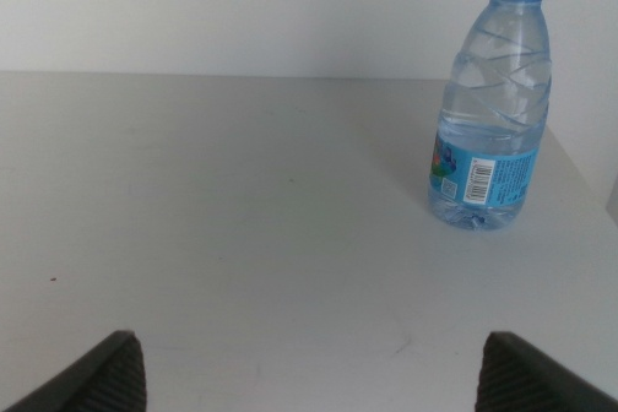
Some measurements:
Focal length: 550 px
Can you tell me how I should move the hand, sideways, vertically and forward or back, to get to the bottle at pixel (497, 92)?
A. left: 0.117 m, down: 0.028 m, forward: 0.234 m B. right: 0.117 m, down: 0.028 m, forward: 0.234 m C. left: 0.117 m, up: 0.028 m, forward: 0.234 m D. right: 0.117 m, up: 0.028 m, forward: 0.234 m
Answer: D
